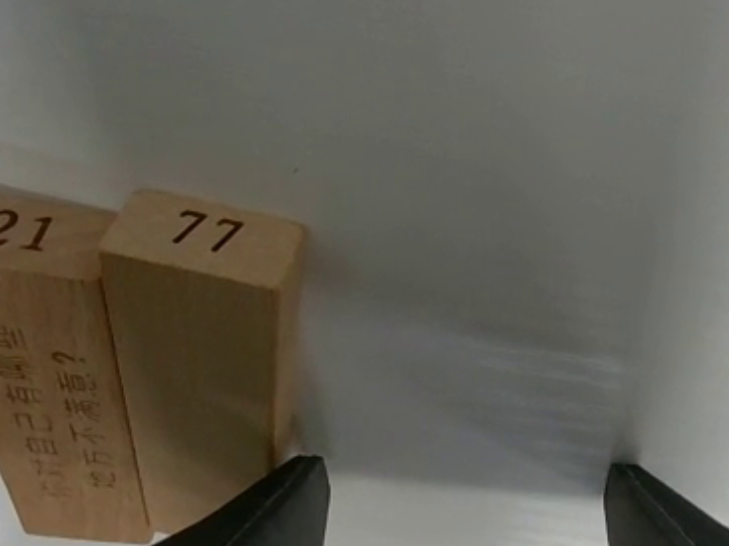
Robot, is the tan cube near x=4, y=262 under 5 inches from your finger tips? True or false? true
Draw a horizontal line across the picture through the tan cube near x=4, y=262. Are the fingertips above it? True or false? false
